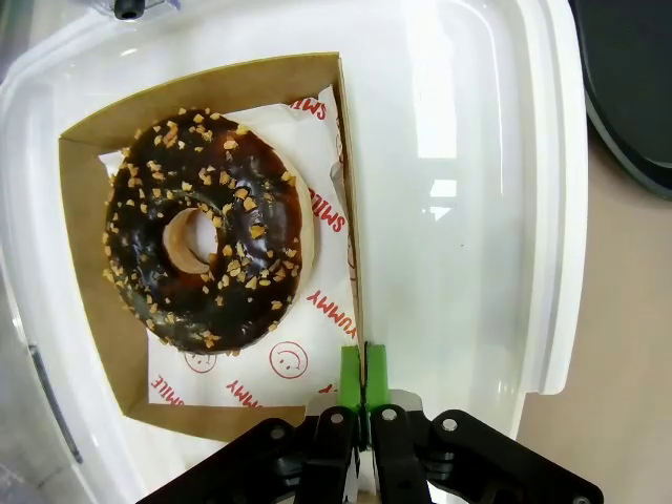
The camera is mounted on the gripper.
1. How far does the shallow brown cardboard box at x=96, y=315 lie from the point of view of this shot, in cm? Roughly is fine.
15 cm.
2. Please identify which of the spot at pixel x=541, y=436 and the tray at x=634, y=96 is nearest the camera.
The tray at x=634, y=96.
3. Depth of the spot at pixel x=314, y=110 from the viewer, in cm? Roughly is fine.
14 cm.
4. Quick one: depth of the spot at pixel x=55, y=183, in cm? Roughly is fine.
18 cm.
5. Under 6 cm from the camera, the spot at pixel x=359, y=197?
No.
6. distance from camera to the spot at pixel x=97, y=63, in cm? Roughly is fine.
15 cm.
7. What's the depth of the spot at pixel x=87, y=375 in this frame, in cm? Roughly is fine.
21 cm.
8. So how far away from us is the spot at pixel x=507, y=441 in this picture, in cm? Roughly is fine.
8 cm.
